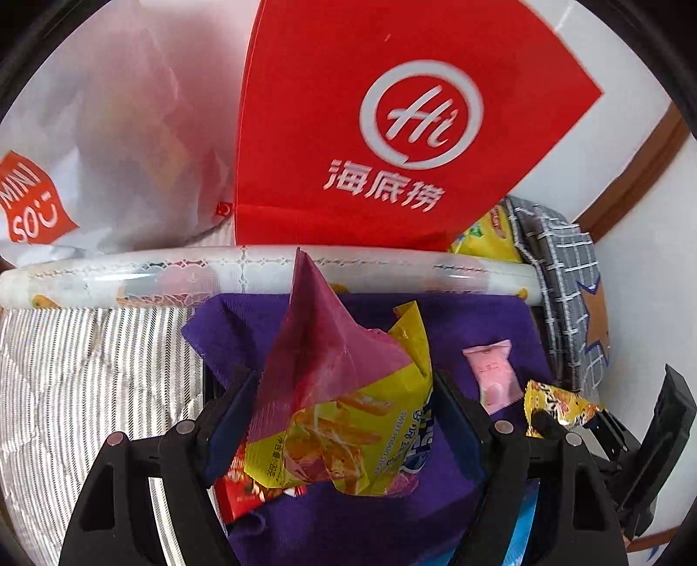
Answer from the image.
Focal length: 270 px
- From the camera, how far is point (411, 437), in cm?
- About 9.4 cm.
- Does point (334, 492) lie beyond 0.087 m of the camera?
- Yes.
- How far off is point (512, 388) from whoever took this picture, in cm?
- About 21.7 cm.
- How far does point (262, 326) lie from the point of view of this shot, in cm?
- About 18.1 cm.
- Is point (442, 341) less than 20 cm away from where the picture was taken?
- No.
